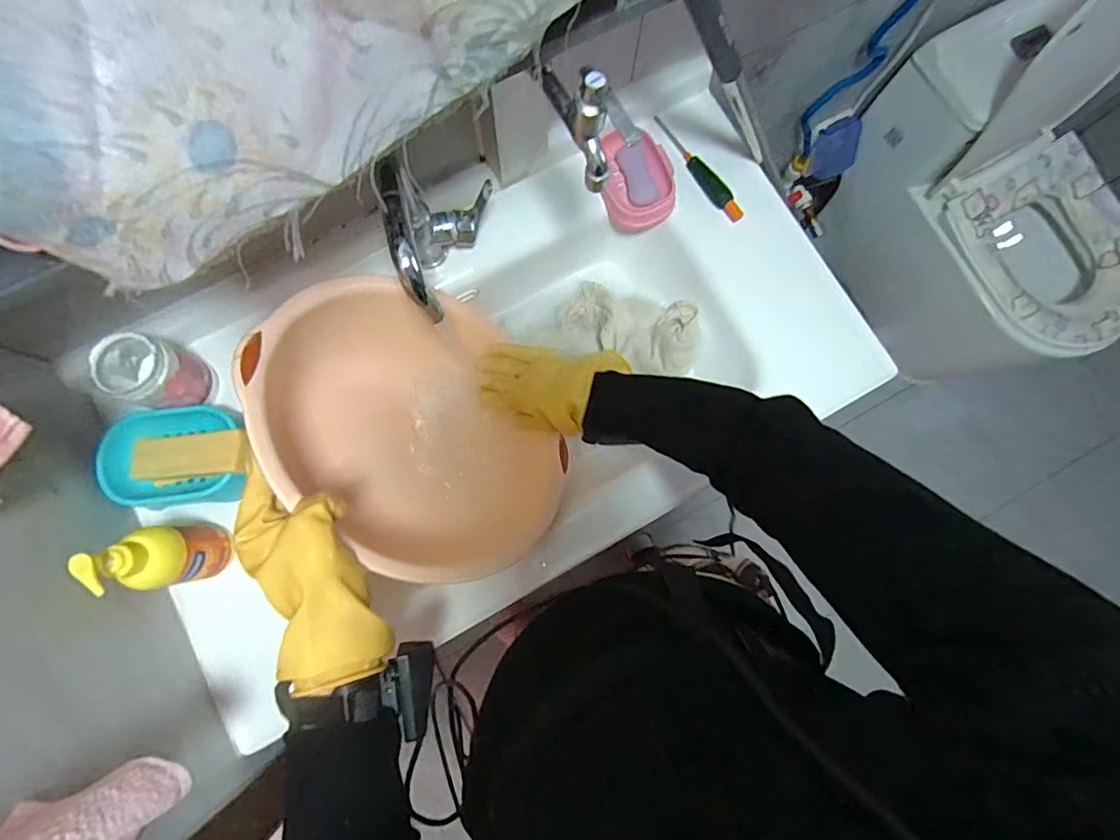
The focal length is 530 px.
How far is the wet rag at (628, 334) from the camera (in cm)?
79.4
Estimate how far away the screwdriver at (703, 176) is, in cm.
72.4
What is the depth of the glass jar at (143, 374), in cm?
60.6
